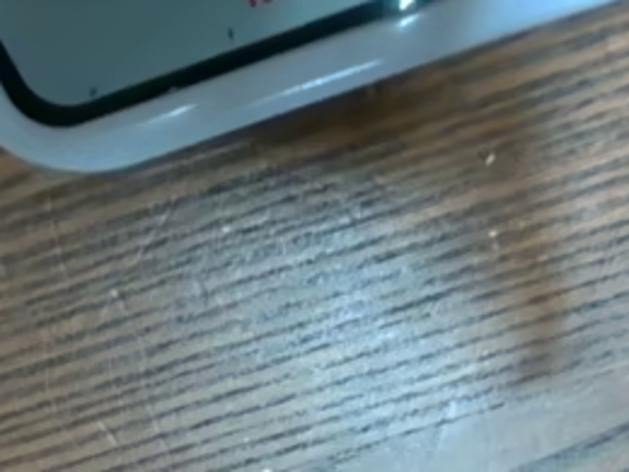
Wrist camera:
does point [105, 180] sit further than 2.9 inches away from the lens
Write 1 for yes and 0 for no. 1
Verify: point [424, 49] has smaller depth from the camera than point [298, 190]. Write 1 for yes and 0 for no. 1
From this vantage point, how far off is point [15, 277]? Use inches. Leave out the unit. 3.8
